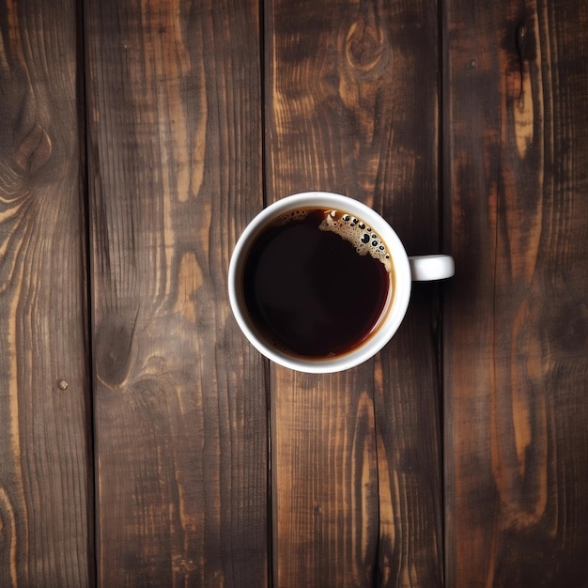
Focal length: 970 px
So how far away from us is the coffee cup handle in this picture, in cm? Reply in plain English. That's 46.3 centimetres.
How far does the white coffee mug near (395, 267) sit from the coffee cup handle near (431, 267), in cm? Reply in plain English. About 2.1 centimetres, straight-line.
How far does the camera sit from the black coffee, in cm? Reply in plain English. Around 48.6 centimetres.
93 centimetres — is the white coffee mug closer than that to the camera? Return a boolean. true
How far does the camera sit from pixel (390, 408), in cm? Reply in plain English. 51.6 centimetres.
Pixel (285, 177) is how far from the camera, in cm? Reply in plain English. The camera is 51.1 centimetres from pixel (285, 177).
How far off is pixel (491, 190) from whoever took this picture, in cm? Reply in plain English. I'd estimate 51.5 centimetres.
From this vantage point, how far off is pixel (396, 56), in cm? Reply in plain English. Looks like 51.0 centimetres.
